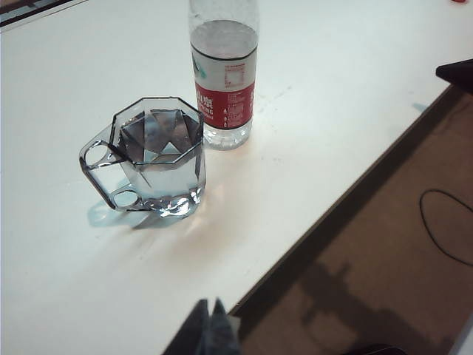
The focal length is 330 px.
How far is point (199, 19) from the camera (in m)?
0.283
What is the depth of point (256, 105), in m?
0.452
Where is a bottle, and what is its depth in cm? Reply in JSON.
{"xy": [224, 26], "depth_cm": 28.6}
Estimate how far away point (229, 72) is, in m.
0.318
